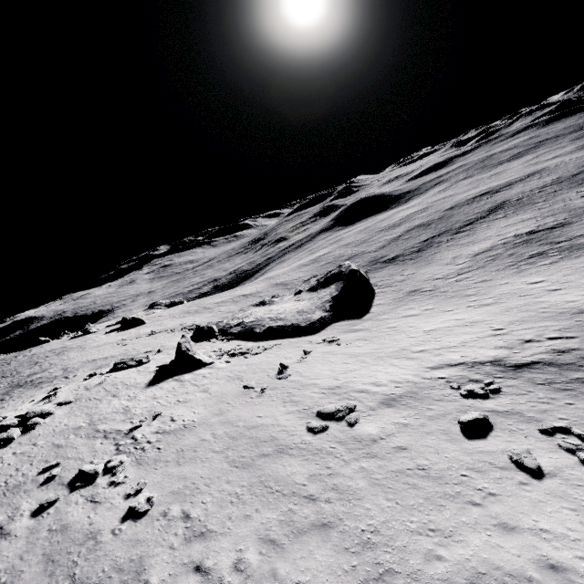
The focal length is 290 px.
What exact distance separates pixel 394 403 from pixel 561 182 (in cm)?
6635

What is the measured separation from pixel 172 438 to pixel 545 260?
3976 cm

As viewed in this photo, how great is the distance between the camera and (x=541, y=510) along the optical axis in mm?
8617

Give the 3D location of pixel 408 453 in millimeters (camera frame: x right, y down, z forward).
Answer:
(4672, 6505, 11727)

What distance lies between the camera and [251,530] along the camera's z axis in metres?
9.69

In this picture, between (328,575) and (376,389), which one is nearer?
(328,575)

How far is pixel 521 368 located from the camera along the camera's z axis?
53.5 ft

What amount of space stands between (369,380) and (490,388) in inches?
249

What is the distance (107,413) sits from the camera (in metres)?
18.9

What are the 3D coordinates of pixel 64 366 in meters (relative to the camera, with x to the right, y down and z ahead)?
(-31.36, 10.24, 40.22)

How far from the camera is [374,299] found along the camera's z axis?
43500 mm

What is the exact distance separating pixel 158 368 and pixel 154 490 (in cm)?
1547

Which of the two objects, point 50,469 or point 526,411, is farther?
point 50,469

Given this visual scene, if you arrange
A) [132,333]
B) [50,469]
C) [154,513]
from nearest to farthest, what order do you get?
1. [154,513]
2. [50,469]
3. [132,333]

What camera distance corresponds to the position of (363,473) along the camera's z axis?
11.2m

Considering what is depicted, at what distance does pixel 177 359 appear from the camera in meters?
25.8

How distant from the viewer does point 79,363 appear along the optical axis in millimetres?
39188

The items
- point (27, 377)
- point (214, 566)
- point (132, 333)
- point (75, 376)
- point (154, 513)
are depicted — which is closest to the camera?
point (214, 566)

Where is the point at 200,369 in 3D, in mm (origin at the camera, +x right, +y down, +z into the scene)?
(-7906, 6647, 25172)

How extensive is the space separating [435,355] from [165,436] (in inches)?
694

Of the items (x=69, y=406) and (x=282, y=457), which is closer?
(x=282, y=457)

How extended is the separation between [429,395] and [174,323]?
2069 inches

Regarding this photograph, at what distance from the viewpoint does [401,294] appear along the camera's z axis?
41.1 meters
